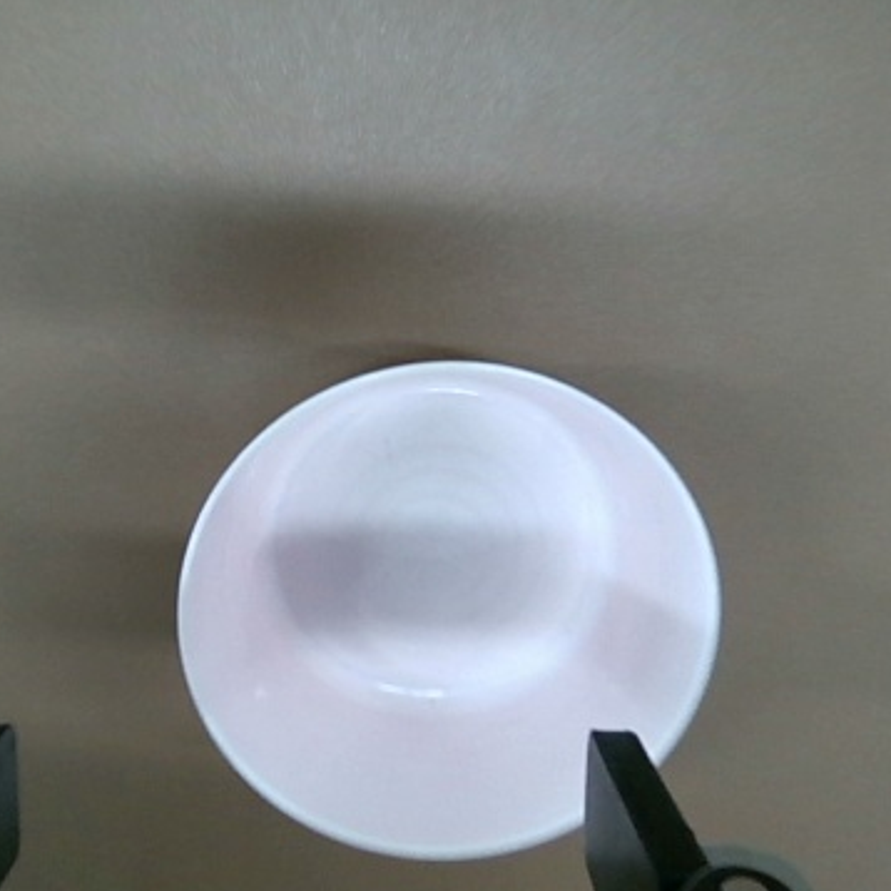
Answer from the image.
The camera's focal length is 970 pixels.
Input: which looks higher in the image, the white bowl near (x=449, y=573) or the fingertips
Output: the white bowl near (x=449, y=573)
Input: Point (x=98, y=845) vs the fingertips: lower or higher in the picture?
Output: lower
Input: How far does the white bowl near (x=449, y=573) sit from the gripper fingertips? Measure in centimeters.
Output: roughly 11.1 cm
